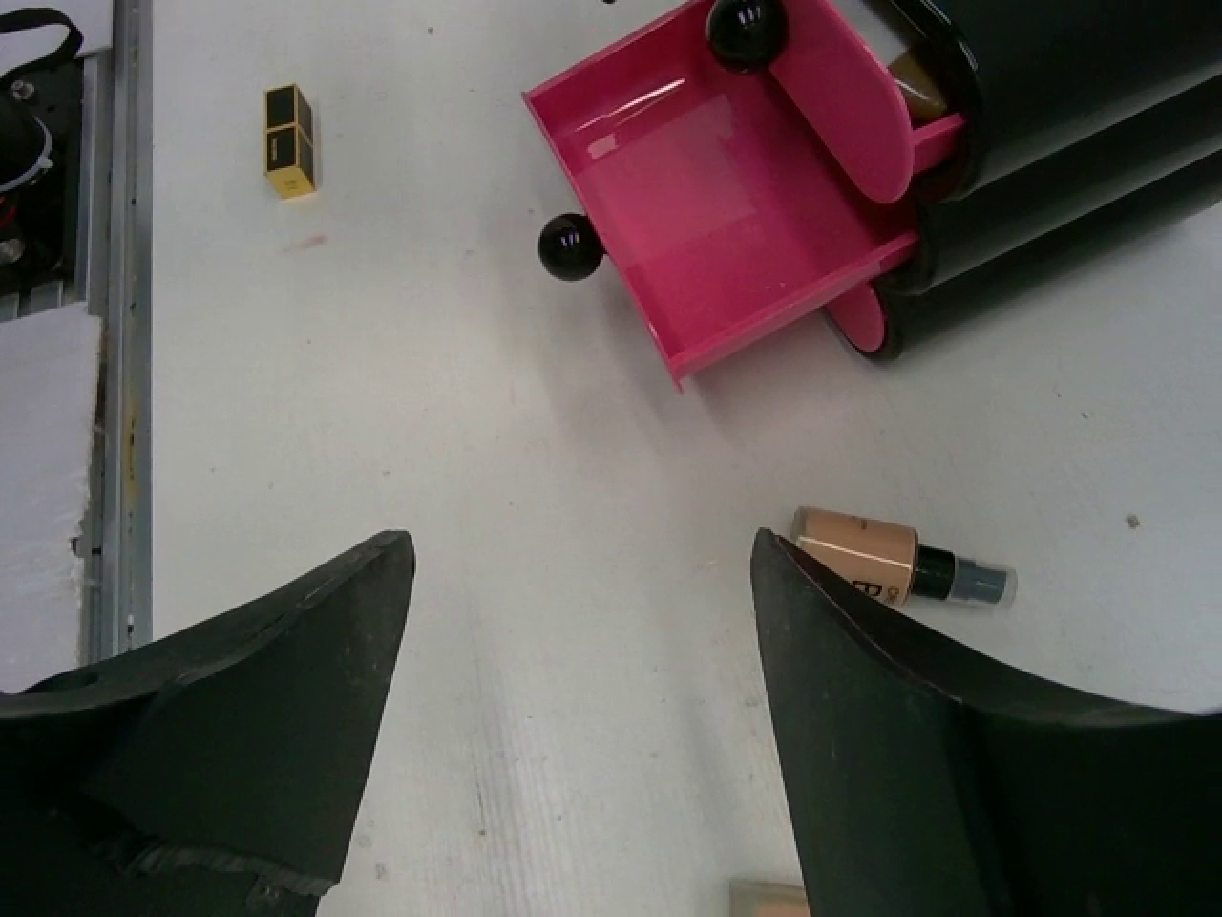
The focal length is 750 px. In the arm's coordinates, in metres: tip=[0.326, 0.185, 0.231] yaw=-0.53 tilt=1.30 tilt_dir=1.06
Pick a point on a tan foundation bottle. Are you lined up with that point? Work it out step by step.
Tan foundation bottle: at (884, 558)
Where the gripper would land if it went straight down: (639, 691)
Offset right in the image: about 0.107 m
Offset up in the image: about 0.050 m
Image right, in the arm's axes = (cos(yaw), sin(yaw)) = (cos(-0.53), sin(-0.53)) = (0.863, -0.506)
Image up, in the arm's axes = (-sin(yaw), cos(yaw)) = (0.506, 0.863)
Move = offset right * image right + offset up * image up = 0.107 * (0.863, -0.506) + 0.050 * (0.506, 0.863) = (0.118, -0.011) m
New position = tip + move = (0.326, 0.185) + (0.118, -0.011) = (0.444, 0.174) m
Length of the move = sqrt(0.118^2 + (-0.011)^2) = 0.119 m
Lined up (within 0.02 m)? 0.119 >= 0.02, so no
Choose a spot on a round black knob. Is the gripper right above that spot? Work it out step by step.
Round black knob: at (569, 249)
Where the gripper would land if it went straight down: (639, 691)
Offset right in the image: about -0.026 m
Offset up in the image: about 0.182 m
Image right, in the arm's axes = (cos(yaw), sin(yaw)) = (cos(-0.53), sin(-0.53)) = (0.863, -0.506)
Image up, in the arm's axes = (-sin(yaw), cos(yaw)) = (0.506, 0.863)
Move = offset right * image right + offset up * image up = -0.026 * (0.863, -0.506) + 0.182 * (0.506, 0.863) = (0.070, 0.170) m
New position = tip + move = (0.326, 0.185) + (0.070, 0.170) = (0.396, 0.355) m
Length of the move = sqrt(0.070^2 + 0.170^2) = 0.184 m
Lined up (within 0.02 m)? 0.184 >= 0.02, so no
